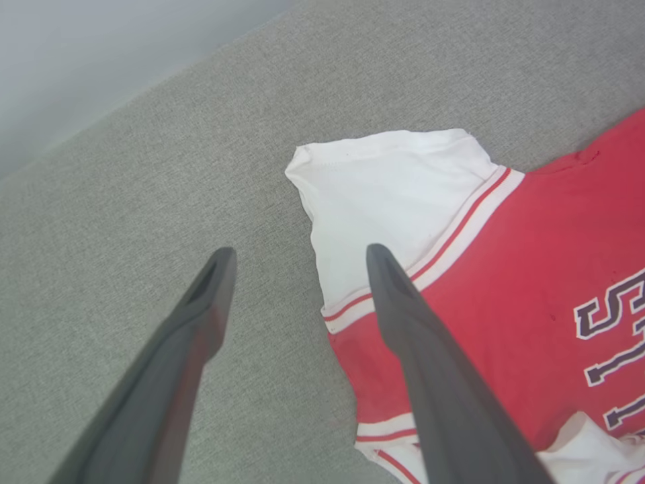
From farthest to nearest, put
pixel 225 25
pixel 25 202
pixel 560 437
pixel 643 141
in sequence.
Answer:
pixel 225 25, pixel 25 202, pixel 643 141, pixel 560 437

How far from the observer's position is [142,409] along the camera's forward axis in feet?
0.20

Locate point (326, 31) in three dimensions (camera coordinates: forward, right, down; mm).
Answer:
(275, 4, -181)

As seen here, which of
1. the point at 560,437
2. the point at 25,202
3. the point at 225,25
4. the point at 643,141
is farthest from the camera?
the point at 225,25

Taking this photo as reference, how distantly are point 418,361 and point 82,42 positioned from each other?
46.4cm

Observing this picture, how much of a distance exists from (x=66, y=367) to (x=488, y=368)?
29.2 centimetres

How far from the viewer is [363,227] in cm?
23.3

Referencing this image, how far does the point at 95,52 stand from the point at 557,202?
1.599ft

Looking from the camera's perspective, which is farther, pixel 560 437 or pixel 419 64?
pixel 419 64

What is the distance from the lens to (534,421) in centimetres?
21.4

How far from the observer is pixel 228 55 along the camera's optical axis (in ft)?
0.91

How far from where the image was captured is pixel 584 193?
23.3 centimetres

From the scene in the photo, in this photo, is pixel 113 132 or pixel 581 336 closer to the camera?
pixel 581 336

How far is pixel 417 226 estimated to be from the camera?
0.762 feet

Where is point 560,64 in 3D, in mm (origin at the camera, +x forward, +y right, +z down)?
(254, 191, -143)

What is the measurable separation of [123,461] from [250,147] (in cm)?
22.9

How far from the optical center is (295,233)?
0.24 m

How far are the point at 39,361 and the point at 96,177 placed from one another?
14.4cm

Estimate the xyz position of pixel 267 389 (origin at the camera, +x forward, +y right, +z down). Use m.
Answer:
(0.221, -0.036, 0.098)

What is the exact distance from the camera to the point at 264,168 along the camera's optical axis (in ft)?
0.82

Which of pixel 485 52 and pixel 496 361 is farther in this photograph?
pixel 485 52

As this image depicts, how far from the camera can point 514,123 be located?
0.25 m

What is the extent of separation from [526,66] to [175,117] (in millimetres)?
288
